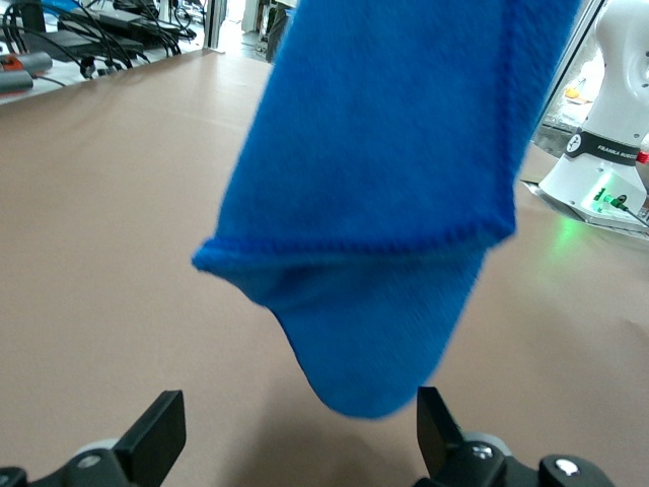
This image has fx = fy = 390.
How far from the camera would you say the towel at pixel <386, 202> is?
(A) 13.6 inches
(B) 8.4 inches
(C) 5.2 inches

C

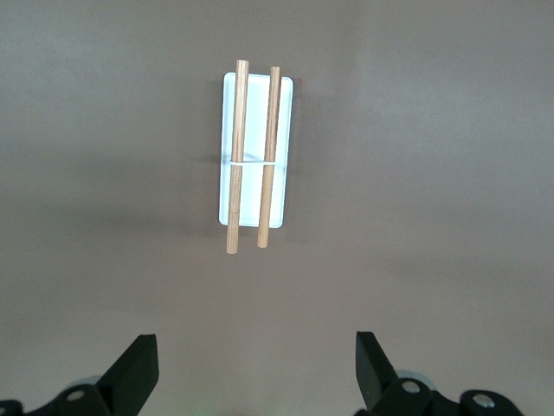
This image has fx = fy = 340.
How far from the camera would you say the rack at pixel <254, 152> is?
(A) 12.2 inches
(B) 21.3 inches

B

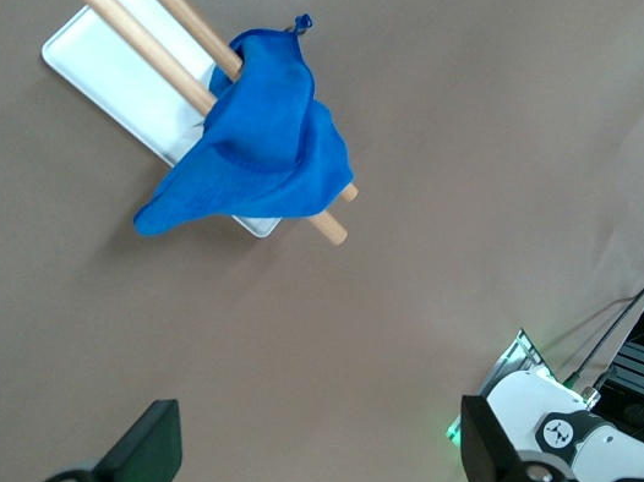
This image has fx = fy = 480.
How far from the camera would you say the spot at pixel <501, 307> is?
(A) 97.3 inches
(B) 50.7 inches
(C) 26.4 inches

C

